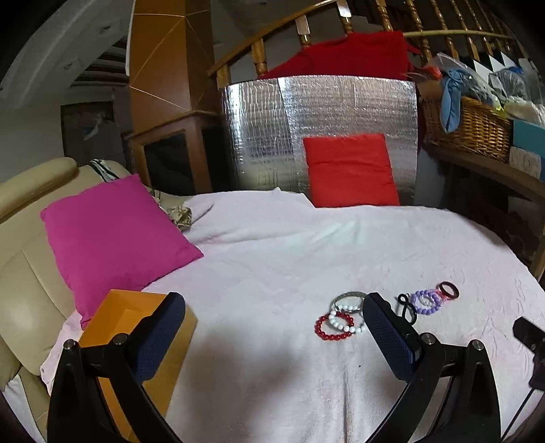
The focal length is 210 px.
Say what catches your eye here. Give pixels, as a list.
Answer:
- orange box (136, 317)

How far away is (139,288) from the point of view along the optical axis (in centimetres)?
41.6

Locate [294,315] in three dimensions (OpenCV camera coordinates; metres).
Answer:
(0.038, 0.136, 0.332)

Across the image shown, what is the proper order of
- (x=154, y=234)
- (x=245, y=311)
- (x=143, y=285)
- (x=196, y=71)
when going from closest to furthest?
(x=245, y=311), (x=143, y=285), (x=154, y=234), (x=196, y=71)

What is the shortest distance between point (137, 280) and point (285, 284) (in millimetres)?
343

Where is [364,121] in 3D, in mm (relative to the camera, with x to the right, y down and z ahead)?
(449, -548, 837)

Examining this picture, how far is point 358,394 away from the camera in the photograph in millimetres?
186

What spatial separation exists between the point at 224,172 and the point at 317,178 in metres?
0.49

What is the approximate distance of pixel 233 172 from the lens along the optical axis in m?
1.09

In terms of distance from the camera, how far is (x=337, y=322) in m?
0.30

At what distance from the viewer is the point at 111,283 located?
1.170 ft

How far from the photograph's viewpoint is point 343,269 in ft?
1.36

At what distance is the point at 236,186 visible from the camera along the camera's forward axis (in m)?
1.12

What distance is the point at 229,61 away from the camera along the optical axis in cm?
83.8

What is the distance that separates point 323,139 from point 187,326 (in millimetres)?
931

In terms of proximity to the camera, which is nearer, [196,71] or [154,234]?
[154,234]

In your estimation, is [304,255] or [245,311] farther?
[304,255]

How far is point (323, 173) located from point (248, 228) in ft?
1.47
